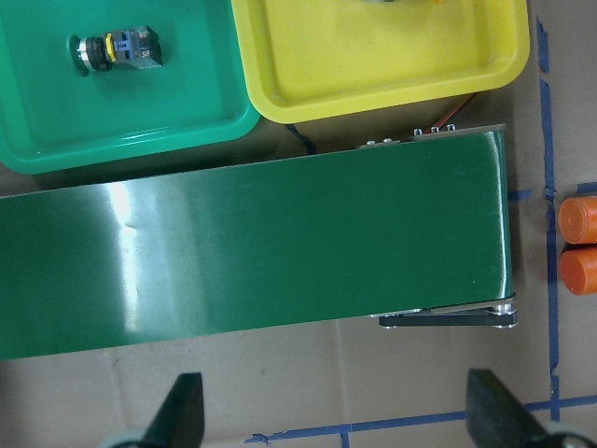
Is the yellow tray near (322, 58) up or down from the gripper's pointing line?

Up.

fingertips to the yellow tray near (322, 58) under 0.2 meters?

No.

